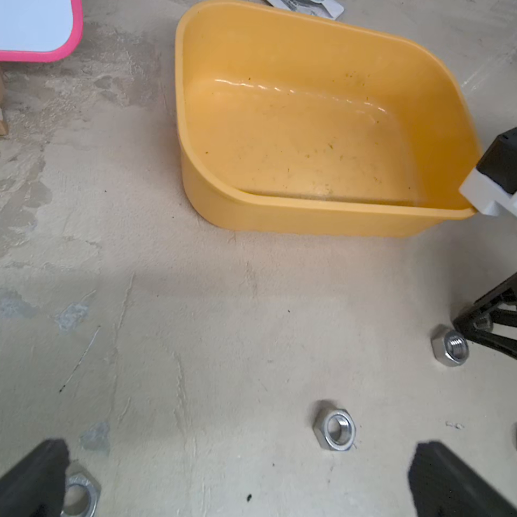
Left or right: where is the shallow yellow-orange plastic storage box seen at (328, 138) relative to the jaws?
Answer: right
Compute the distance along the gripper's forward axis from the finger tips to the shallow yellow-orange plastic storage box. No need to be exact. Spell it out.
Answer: two hundred seventy-seven millimetres
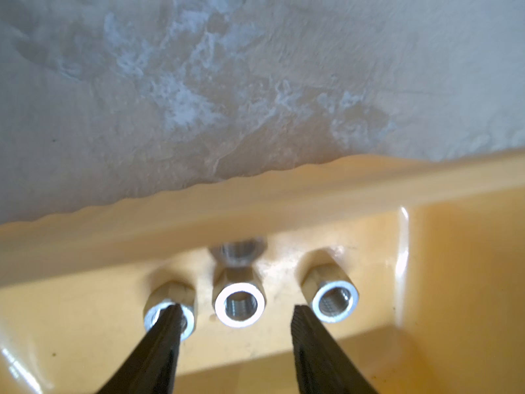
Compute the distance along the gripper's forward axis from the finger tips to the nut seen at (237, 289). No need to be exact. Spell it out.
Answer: nine millimetres
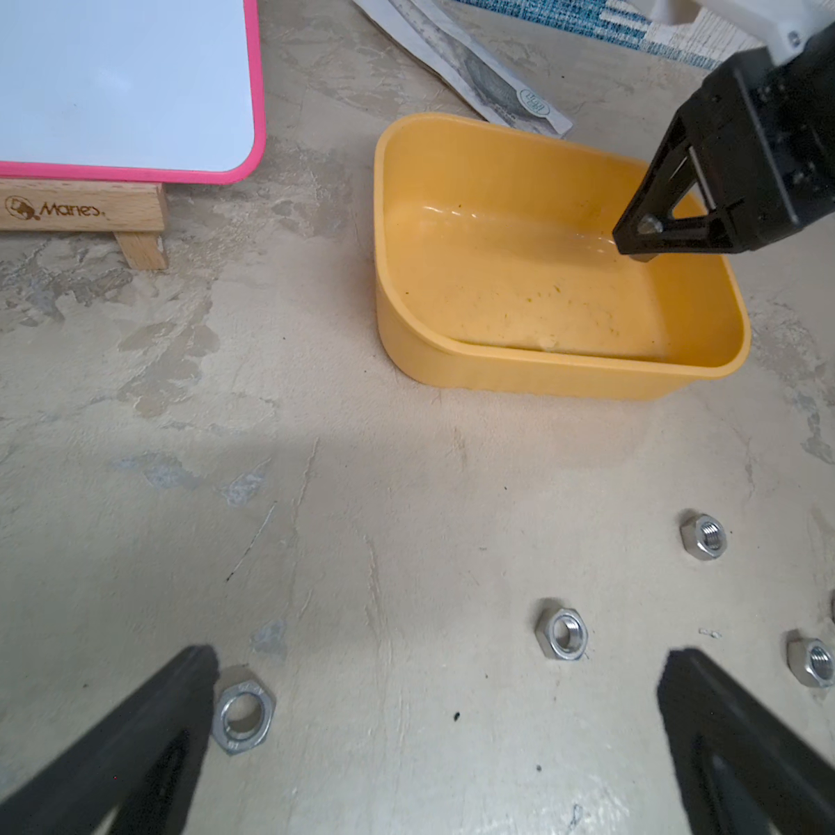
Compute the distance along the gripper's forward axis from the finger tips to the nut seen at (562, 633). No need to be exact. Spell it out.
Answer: one hundred eleven millimetres
